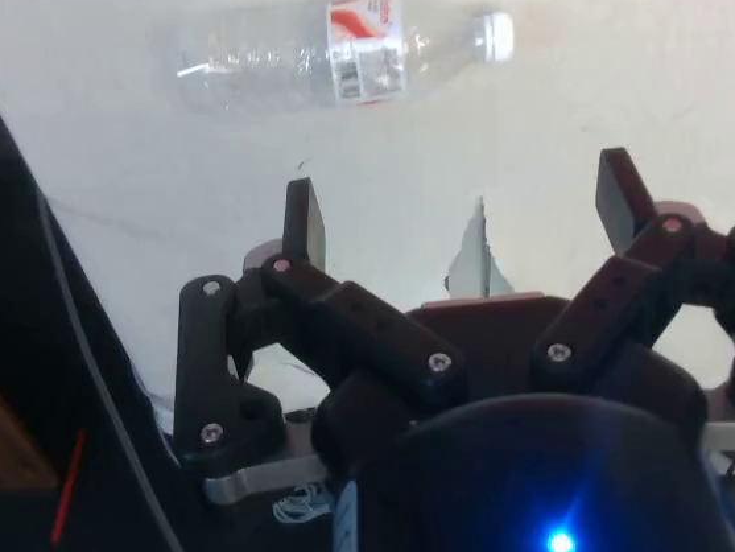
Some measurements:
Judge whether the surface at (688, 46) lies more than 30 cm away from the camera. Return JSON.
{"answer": true}

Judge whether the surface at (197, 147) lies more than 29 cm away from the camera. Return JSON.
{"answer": true}

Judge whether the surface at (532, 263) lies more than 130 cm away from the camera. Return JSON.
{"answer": false}

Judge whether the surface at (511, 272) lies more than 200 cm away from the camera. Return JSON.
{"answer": false}

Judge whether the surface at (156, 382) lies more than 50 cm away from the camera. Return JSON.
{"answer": true}

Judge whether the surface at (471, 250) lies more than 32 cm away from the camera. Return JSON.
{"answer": true}

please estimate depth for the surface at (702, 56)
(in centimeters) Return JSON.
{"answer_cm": 59.0}

